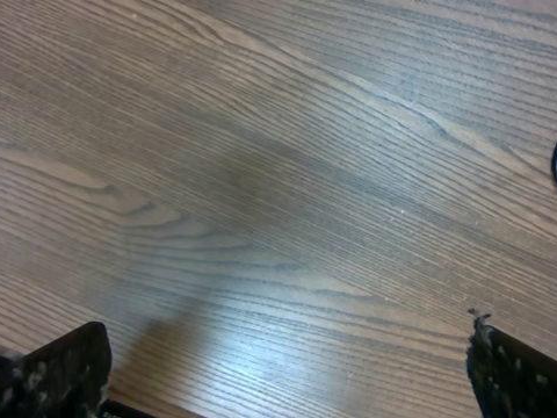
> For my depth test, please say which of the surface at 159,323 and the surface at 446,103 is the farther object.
The surface at 159,323.
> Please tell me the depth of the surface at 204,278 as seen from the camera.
343 mm.
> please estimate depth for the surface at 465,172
309 mm.
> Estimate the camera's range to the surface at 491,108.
299 mm.
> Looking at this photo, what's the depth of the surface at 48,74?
320 mm.
